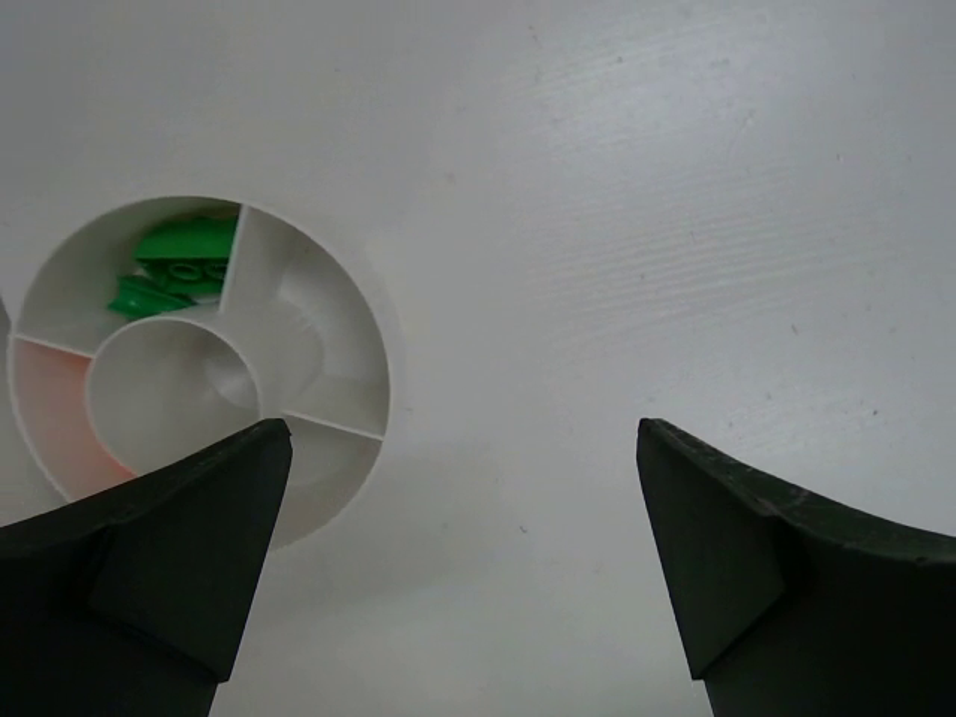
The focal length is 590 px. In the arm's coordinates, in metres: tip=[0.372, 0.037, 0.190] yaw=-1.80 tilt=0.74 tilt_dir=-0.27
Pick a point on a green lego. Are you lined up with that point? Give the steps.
Green lego: pixel (184, 253)
Where the gripper would land if lowered vertically: (462, 348)
Gap right in the image: about -0.118 m
Gap up in the image: about 0.051 m
Image right, in the arm's axes = (cos(yaw), sin(yaw)) = (cos(-1.80), sin(-1.80)) = (-0.227, -0.974)
Image up, in the arm's axes = (-sin(yaw), cos(yaw)) = (0.974, -0.227)
Move = gap right * image right + gap up * image up = -0.118 * (-0.227, -0.974) + 0.051 * (0.974, -0.227) = (0.076, 0.103) m
New position = tip + move = (0.372, 0.037) + (0.076, 0.103) = (0.448, 0.140) m
Distance to move = sqrt(0.076^2 + 0.103^2) = 0.128 m
Lined up (within 0.02 m)? 0.128 >= 0.02, so no
